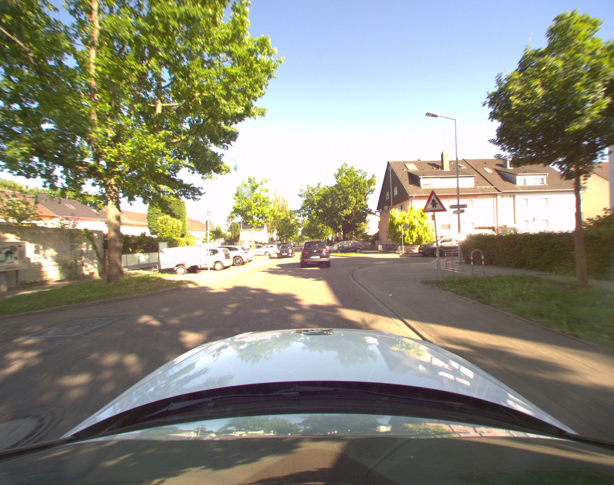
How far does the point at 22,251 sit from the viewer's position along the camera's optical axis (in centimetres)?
858

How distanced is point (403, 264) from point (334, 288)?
7.90 m

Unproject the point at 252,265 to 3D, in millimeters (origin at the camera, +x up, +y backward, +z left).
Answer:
(-1899, -18131, 4628)

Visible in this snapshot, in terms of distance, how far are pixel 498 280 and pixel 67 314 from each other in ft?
38.1

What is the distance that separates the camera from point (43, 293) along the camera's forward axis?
24.1ft

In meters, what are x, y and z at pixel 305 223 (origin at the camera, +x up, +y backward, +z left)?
(5.74, -76.12, 1.99)

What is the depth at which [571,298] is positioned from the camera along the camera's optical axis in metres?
4.72

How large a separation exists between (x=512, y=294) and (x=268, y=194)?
1077 inches

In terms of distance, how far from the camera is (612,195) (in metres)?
9.90

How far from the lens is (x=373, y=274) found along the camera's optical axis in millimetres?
10297

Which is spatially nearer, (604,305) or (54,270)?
(604,305)

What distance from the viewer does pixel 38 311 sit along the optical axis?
19.2 feet

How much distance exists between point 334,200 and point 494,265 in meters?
25.3

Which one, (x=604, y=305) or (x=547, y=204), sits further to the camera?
(x=547, y=204)

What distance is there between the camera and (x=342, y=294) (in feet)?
22.3

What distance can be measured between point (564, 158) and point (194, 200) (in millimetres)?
14990

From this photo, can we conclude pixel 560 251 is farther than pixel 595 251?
Yes

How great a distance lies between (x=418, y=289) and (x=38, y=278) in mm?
15113

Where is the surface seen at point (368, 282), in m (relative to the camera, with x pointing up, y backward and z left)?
(-1.49, -8.45, -2.12)

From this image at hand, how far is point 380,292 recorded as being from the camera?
22.3 ft

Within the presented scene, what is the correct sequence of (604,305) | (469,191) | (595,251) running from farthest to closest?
(469,191), (595,251), (604,305)

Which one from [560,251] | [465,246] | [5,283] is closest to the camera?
[560,251]

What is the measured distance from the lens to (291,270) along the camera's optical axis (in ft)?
41.5
